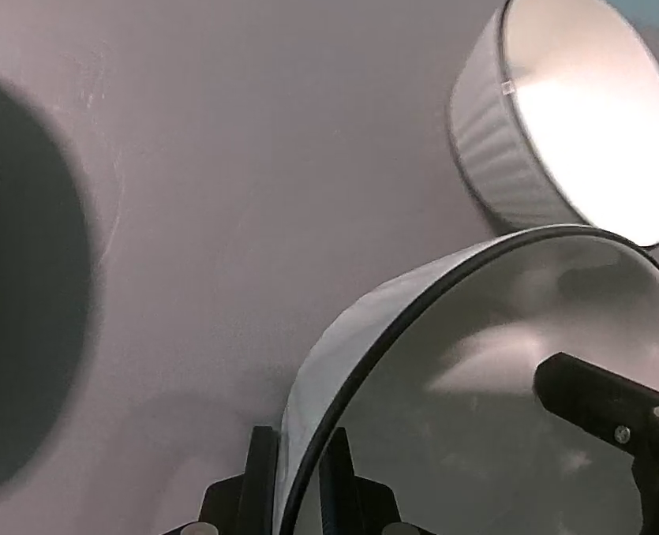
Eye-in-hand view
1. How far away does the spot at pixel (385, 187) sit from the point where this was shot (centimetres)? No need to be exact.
19
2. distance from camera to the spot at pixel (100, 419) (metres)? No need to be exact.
0.15
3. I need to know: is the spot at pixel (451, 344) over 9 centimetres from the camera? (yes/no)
Yes.
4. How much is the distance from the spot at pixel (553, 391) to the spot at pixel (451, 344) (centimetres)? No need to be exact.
3
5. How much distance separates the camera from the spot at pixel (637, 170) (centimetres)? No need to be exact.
19
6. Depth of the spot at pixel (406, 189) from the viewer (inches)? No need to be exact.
8
